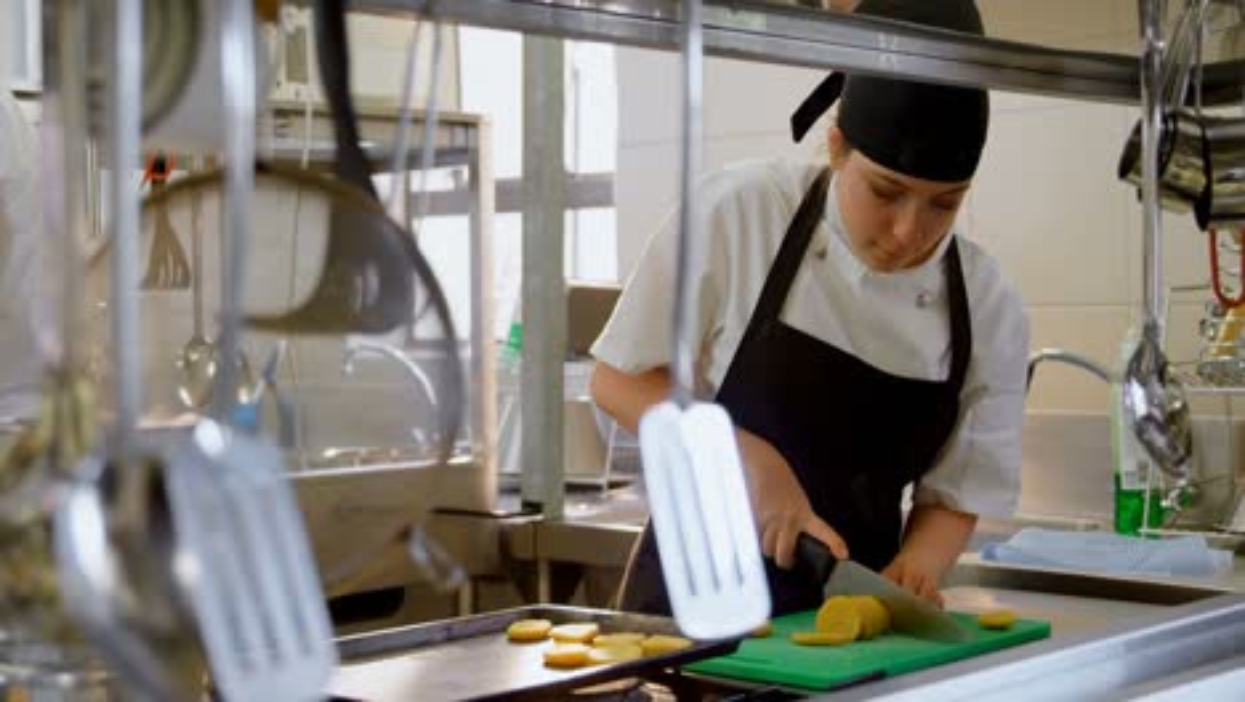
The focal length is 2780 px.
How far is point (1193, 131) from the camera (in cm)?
280.3
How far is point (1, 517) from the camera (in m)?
1.805
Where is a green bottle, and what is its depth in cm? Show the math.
Location: (1131, 466)
Edge pixels: (1129, 331), (1139, 533)
Span in pixels = sqrt((1139 - 1129)**2 + (533 - 331)**2) = 202 px
Real span ~ 30.9 cm
Depth = focal length * real span / span in pixels = 2780 * 30.9 / 202 = 425.3 cm
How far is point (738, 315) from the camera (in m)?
3.600
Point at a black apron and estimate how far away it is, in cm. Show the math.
Location: (828, 421)
Edge pixels: (775, 612), (951, 245)
Span in pixels = sqrt((951 - 775)**2 + (612 - 245)**2) = 407 px
Real span ~ 53.1 cm
Depth = focal length * real span / span in pixels = 2780 * 53.1 / 407 = 362.7 cm
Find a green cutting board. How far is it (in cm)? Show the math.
Location: (855, 655)
Edge pixels: (687, 668), (1049, 634)
Span in pixels = sqrt((1049 - 687)**2 + (668 - 634)**2) = 364 px
Real span ~ 38.5 cm
Depth = focal length * real span / span in pixels = 2780 * 38.5 / 364 = 294.0 cm
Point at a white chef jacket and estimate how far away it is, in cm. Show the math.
Location: (839, 320)
Edge pixels: (658, 235), (1020, 405)
Span in pixels = sqrt((1020 - 658)**2 + (405 - 235)**2) = 400 px
Real span ~ 52.1 cm
Depth = focal length * real span / span in pixels = 2780 * 52.1 / 400 = 362.1 cm
